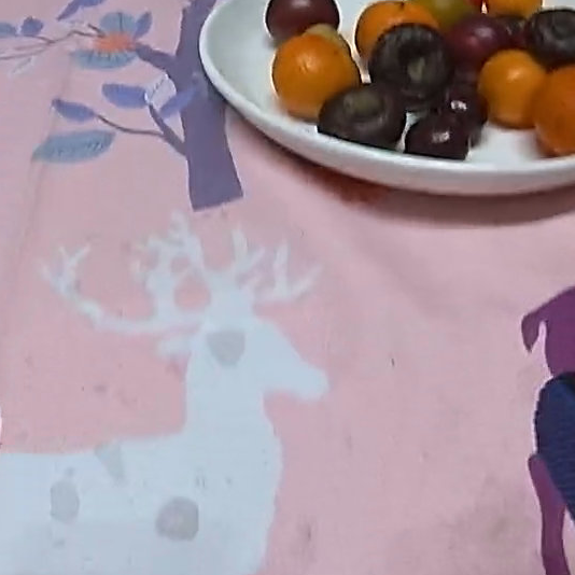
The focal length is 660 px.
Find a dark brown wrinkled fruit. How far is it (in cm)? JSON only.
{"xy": [366, 113], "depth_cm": 27.6}
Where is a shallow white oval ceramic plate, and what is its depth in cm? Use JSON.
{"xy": [503, 166], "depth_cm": 23.5}
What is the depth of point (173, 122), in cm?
33.6
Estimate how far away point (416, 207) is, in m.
0.271
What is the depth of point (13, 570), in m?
0.162
